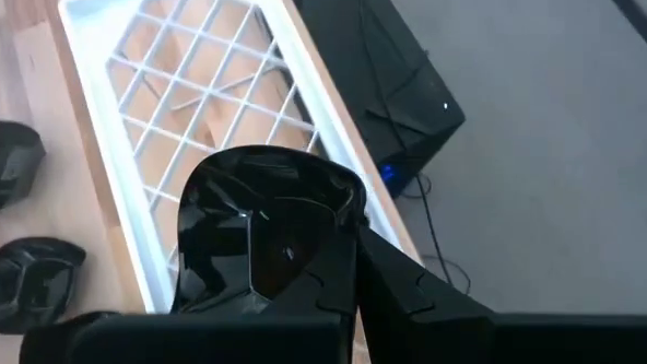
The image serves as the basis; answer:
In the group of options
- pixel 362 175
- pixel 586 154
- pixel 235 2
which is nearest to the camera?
pixel 362 175

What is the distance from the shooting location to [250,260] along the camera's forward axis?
12.7cm

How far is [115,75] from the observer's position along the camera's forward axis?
228 mm

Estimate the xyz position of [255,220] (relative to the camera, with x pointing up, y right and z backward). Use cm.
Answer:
(-1.4, -2.4, -12.7)

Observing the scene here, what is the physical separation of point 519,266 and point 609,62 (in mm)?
803

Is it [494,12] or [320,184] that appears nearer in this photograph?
[320,184]

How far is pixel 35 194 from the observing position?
1.179 ft

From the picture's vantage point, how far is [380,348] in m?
0.077

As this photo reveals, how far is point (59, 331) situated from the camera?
0.295m

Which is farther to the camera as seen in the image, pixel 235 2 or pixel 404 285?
pixel 235 2

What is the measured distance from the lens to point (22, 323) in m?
0.306

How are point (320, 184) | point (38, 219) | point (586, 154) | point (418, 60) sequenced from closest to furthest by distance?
point (320, 184) < point (38, 219) < point (418, 60) < point (586, 154)

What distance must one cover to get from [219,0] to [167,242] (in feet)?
0.537

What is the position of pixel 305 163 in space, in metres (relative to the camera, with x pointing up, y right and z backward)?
(0.007, -0.007, -0.127)

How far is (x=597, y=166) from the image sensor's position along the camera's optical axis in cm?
118.7

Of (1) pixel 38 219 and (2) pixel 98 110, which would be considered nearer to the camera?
(2) pixel 98 110

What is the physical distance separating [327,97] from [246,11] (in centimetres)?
8.8

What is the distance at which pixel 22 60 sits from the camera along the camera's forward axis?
0.396 m

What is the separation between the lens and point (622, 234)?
1141 millimetres

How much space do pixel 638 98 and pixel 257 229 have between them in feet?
5.217

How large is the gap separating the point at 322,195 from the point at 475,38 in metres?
1.403

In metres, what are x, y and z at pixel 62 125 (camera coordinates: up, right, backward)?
(0.061, -0.282, -0.377)

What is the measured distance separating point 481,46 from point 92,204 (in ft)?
4.402
